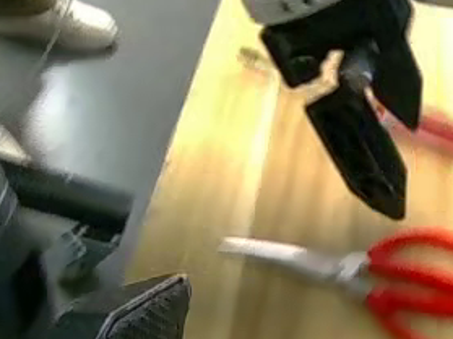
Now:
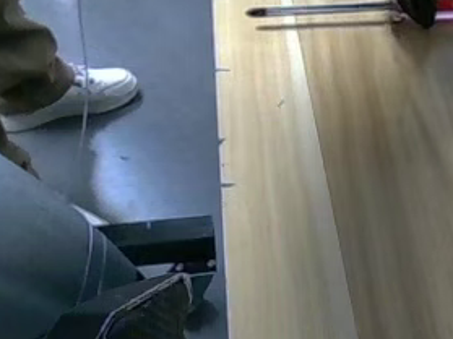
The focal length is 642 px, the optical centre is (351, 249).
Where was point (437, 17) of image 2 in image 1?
[409, 125]
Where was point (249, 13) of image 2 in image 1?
[242, 50]
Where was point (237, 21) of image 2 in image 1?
[228, 53]
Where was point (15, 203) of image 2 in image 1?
out of view
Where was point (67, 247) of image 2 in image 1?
out of view
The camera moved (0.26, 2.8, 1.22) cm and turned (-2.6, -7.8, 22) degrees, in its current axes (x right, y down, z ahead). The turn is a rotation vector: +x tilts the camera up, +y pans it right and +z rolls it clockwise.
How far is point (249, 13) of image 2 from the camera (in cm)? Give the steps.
In image 1: (242, 50)
Lens distortion: small
With the camera's turn undone = (242, 50) rotated by (2.6, 7.8, -22) degrees = (256, 62)
Shift in y = 62 - 13 = 49 px
Pixels from centre = 62 - 249 = -187 px
Depth = (focal length * move down - pixels from centre * move ahead) / shift = (642 * 2.8 - (-187) * 1.22) / 49 = (1797.6 - (-228.14)) / 49 = 2025.74 / 49 = 41.3 cm
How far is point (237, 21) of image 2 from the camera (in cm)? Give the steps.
In image 1: (228, 53)
Lens distortion: small
With the camera's turn undone = (228, 53) rotated by (2.6, 7.8, -22) degrees = (245, 70)
Shift in y = 70 - 21 = 49 px
Pixels from centre = 70 - 249 = -179 px
Depth = (focal length * move down - pixels from centre * move ahead) / shift = (642 * 2.8 - (-179) * 1.22) / 49 = (1797.6 - (-218.38)) / 49 = 2015.98 / 49 = 41.1 cm
